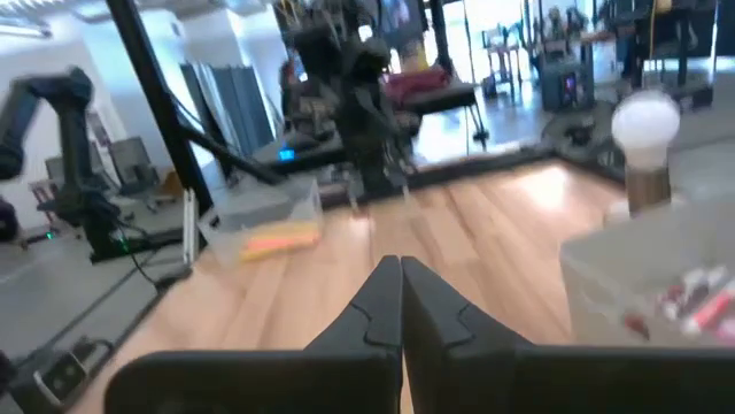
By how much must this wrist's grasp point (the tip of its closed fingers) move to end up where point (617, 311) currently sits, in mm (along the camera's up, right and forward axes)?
(-50, 161, 141)

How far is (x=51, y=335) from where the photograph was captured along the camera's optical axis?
2.23 metres

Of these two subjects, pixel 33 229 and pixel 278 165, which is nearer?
pixel 278 165

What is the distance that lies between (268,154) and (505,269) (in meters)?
0.91

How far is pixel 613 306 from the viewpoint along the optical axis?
25.3 centimetres

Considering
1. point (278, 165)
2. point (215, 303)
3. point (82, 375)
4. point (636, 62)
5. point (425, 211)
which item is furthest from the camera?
point (636, 62)

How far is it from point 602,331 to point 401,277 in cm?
26.4

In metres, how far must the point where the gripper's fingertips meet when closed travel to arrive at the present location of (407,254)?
0.42

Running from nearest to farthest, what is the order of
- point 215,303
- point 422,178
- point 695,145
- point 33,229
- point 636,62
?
point 215,303 < point 422,178 < point 695,145 < point 636,62 < point 33,229

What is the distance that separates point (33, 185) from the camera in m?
4.43

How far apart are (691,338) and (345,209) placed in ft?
1.94

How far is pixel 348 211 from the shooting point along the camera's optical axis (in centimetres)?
74.0

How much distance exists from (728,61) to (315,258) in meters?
5.52

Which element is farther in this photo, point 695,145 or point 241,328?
point 695,145

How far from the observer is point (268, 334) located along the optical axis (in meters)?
0.42

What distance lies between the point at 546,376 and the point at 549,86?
15.619ft

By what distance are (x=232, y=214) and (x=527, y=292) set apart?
0.54 metres

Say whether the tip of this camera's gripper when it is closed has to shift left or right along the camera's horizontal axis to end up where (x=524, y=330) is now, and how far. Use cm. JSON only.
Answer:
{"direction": "right", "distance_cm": 13.5}

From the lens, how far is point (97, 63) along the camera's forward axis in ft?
14.04

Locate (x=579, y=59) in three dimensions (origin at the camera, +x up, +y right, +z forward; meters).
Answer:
(1.651, 2.363, 4.065)

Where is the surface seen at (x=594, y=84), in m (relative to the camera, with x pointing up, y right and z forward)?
(1.402, 2.579, 4.150)

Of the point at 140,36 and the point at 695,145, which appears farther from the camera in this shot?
the point at 695,145

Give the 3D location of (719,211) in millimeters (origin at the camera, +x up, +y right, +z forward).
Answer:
(-1, 315, 328)

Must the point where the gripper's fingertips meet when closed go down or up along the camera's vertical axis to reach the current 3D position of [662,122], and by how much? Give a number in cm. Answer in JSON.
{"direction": "up", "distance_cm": 10.7}

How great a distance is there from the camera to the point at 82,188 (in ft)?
2.43

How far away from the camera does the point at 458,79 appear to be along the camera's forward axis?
109.4cm

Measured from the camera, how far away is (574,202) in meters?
0.55
